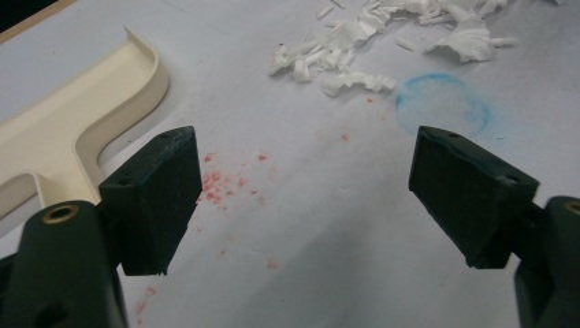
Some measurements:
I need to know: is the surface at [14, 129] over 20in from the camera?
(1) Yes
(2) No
(2)
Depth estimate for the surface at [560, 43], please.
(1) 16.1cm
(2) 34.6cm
(1)
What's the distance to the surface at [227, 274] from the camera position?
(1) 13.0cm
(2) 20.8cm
(1)
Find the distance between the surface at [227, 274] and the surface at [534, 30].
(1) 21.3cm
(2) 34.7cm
(1)
